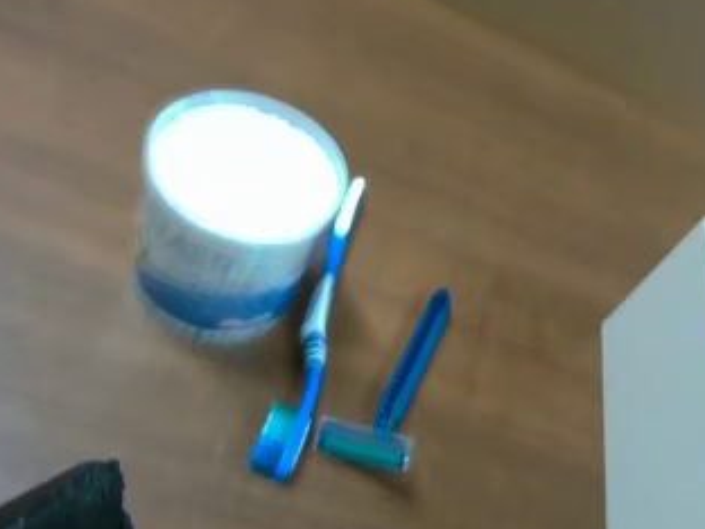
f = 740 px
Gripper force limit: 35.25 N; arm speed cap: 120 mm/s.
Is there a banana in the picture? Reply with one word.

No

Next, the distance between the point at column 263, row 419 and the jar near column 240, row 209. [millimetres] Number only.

93

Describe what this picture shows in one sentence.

A white-topped round container with a blue band sits on a brown wood-look surface beside a blue and white toothbrush and a blue razor, with a white object at the right edge and a dark object in the lower left corner.

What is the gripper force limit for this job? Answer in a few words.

35.25 N

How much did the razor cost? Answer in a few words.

Can't tell from the photo.

